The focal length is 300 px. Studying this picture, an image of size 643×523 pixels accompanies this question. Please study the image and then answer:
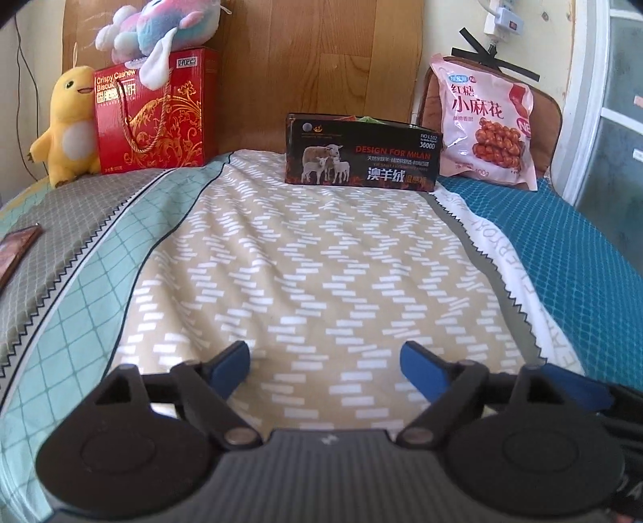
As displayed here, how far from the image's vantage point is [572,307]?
205 millimetres

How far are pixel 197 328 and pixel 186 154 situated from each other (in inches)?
14.19

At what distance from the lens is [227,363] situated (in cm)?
11.5

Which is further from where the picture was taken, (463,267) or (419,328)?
(463,267)

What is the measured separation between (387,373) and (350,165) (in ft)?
0.890

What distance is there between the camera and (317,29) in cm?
37.9

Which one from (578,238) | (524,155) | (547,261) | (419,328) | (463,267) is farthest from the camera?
(524,155)

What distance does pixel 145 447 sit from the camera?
0.048m

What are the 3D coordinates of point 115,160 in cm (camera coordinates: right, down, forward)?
(-36.0, -19.5, 38.2)

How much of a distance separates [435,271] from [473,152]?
0.322 meters

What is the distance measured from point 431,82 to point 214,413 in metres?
0.588

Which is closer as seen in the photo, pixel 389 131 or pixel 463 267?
pixel 463 267

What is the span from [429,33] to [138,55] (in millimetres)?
500

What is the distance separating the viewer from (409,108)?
1.611 ft

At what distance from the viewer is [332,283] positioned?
0.205 m

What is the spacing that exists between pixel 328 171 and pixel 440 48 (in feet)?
1.226

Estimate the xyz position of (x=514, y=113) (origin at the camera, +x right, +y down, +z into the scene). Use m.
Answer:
(0.337, -0.296, 0.407)

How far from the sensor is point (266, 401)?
0.439 feet

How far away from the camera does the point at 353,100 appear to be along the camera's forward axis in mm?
477

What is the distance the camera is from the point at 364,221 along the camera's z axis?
0.281m

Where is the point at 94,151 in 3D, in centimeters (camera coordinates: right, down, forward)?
(-41.2, -21.8, 36.9)

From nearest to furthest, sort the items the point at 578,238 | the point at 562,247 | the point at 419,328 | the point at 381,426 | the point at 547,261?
the point at 381,426 < the point at 419,328 < the point at 547,261 < the point at 562,247 < the point at 578,238

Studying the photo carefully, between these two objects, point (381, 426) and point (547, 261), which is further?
point (547, 261)
